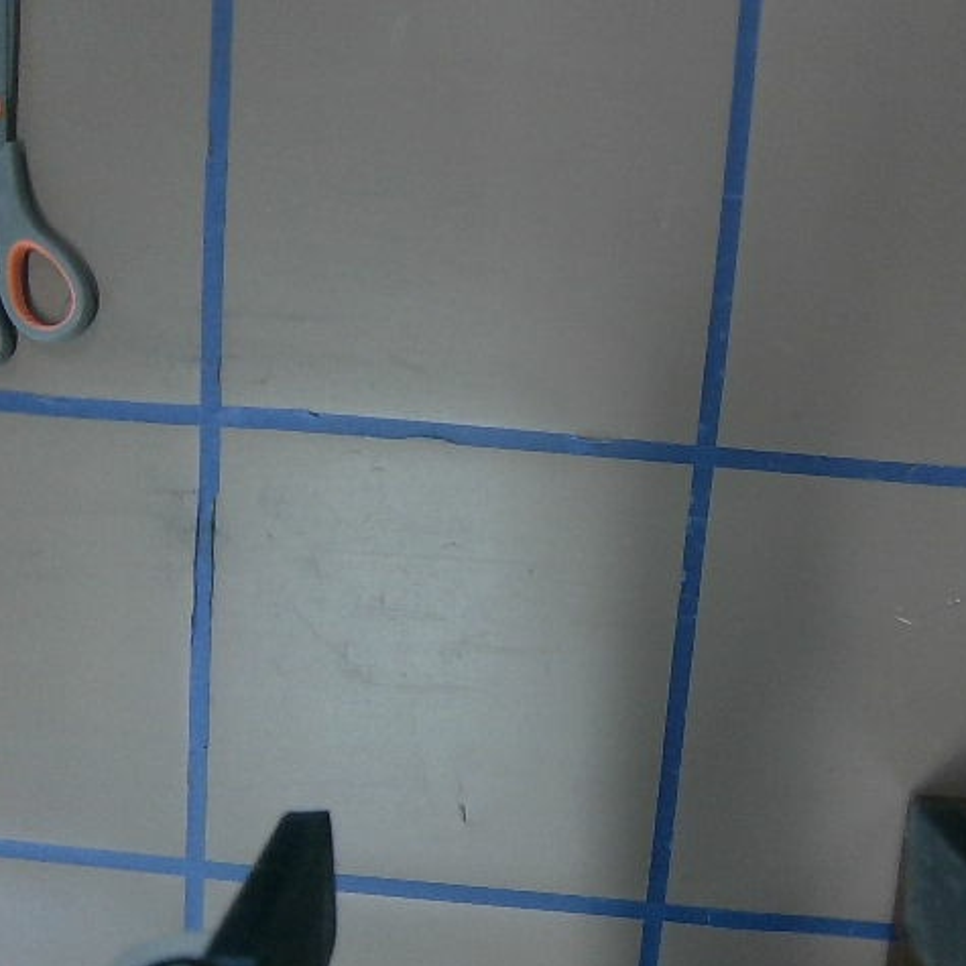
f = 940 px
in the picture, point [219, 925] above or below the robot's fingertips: Below.
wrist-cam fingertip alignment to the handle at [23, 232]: Left by 25.9 centimetres, up by 14.9 centimetres.
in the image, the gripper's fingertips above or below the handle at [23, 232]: Below.
